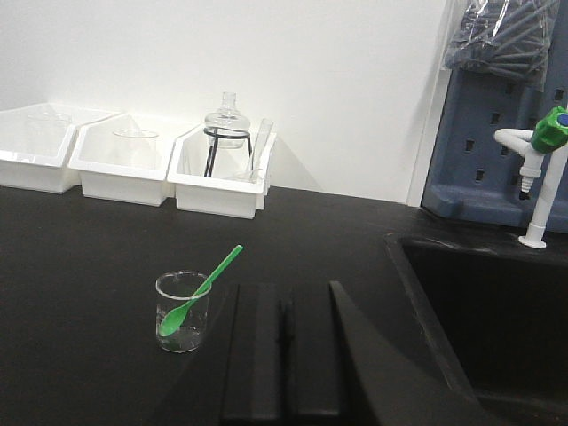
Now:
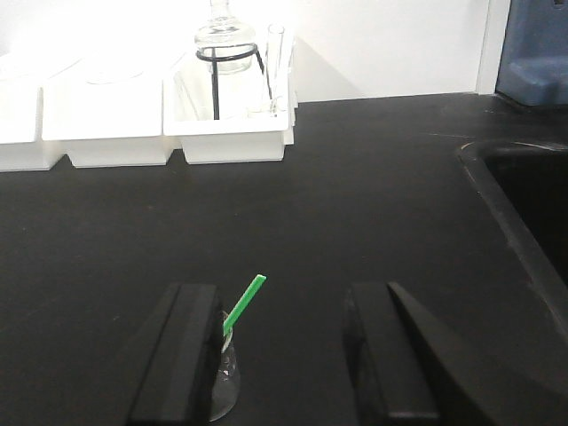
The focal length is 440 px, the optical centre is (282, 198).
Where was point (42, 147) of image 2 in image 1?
[62, 175]
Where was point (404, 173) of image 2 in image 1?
[342, 242]
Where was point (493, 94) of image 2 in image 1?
[419, 207]
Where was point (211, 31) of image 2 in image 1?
[219, 116]
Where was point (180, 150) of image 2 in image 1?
[172, 198]
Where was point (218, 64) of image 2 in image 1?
[219, 139]
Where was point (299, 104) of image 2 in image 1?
[271, 186]
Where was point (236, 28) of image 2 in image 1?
[237, 118]
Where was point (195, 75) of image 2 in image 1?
[197, 147]
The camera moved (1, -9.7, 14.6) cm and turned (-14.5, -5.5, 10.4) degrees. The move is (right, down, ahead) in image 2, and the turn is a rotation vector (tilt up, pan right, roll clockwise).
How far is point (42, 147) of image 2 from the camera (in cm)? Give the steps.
Same point in image 1: (62, 175)
Lens distortion: small
Without the rotation = (62, 175) rotated by (14.5, 5.5, -10.4) degrees = (96, 100)
Disparity in x = 96 - 42 = 54 px
Pixels from centre = 96 - 282 = -186 px
Depth = (focal length * move right - pixels from centre * move ahead) / disparity = (440 * 1 - (-186) * 14.6) / 54 = (440 - (-2715.6)) / 54 = 3155.6 / 54 = 58.4 cm
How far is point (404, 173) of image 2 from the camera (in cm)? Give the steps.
Same point in image 1: (342, 242)
Lens distortion: small
Without the rotation = (342, 242) rotated by (14.5, 5.5, -10.4) degrees = (383, 114)
Disparity in y = 114 - 173 = -59 px
Pixels from centre = 114 - 198 = -84 px
Depth = (focal length * move down - pixels from centre * move ahead) / disparity = (440 * (-9.7) - (-84) * 14.6) / (-59) = (-4268 - (-1226.4)) / (-59) = -3041.6 / (-59) = 51.6 cm
